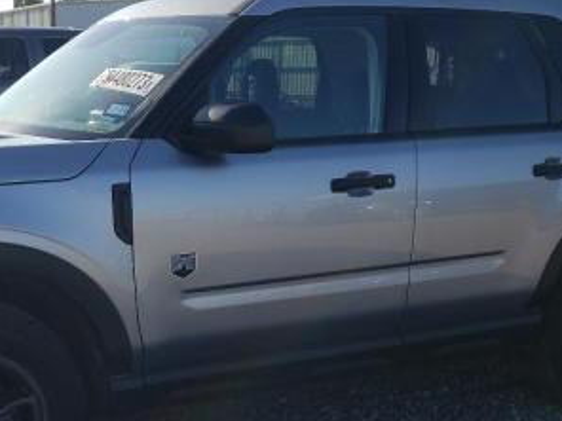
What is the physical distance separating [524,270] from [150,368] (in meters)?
1.86

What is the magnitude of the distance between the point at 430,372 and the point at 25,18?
1462 inches

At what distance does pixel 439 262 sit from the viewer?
13.6ft

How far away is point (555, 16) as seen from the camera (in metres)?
4.71

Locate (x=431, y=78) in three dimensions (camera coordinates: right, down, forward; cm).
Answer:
(64, -56, 421)

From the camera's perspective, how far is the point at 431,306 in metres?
4.18

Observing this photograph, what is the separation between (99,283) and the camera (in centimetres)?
328

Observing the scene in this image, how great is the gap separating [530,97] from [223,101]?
1.60 m

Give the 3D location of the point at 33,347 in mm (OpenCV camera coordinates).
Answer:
(-839, 466, 3167)

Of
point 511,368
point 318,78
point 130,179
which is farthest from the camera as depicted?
point 511,368

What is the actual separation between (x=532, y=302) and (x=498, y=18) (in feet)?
4.29

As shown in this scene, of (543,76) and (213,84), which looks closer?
(213,84)

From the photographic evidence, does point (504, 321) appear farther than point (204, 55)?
Yes

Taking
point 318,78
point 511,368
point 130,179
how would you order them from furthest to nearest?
point 511,368, point 318,78, point 130,179

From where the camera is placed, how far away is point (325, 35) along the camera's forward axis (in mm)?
3982

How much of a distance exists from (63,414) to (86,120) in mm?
1147

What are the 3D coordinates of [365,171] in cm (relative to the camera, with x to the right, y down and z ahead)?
(33, -15, 386)

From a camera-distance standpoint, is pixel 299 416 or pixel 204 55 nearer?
pixel 204 55

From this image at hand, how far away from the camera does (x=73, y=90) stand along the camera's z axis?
3981mm

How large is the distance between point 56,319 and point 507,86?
2.33 metres

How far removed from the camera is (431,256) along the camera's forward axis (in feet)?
13.5

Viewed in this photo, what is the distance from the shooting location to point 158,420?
436 centimetres

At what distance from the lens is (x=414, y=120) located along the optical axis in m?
4.10
